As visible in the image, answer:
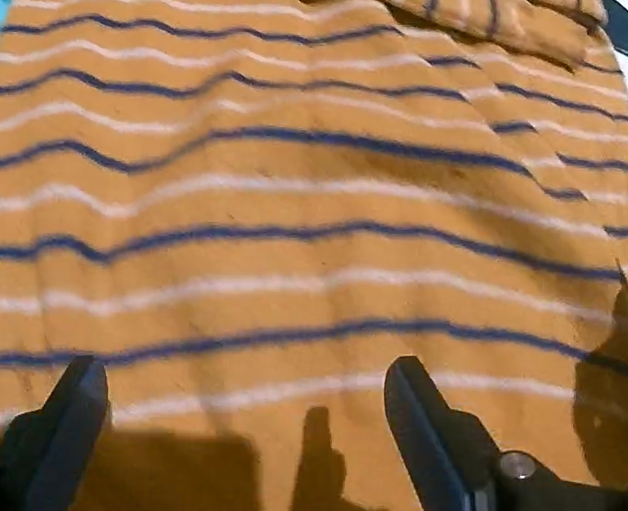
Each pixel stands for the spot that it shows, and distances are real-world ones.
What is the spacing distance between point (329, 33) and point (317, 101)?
0.217 feet

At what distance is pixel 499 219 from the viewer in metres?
0.21

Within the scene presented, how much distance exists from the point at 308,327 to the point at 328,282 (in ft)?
0.07

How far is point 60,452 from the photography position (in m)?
0.08

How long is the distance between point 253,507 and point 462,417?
0.331 ft

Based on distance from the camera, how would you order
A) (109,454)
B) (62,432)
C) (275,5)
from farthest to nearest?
1. (275,5)
2. (109,454)
3. (62,432)

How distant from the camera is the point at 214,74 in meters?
0.22

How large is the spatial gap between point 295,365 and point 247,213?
5.9 centimetres

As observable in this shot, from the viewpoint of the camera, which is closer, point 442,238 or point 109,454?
point 109,454

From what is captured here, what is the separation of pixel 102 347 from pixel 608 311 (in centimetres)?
21.9

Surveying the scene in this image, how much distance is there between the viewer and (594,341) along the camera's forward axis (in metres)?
0.21

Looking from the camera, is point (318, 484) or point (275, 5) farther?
point (275, 5)

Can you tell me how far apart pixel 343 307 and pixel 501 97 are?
0.15 meters

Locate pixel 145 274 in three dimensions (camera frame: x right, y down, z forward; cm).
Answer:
(-6.1, 0.7, 17.5)

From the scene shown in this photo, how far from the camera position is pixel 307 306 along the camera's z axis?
18.7 centimetres

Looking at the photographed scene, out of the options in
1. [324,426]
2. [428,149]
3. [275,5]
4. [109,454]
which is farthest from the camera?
[275,5]

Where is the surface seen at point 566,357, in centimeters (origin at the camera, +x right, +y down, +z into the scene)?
(11.6, 4.7, 20.5)

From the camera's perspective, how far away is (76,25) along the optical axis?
21.0 centimetres

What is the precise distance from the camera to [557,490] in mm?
71

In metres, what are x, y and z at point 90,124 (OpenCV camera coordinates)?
(-0.093, -0.055, 0.191)

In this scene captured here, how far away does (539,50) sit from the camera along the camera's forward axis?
0.28 m

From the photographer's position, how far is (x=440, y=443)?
0.285 ft
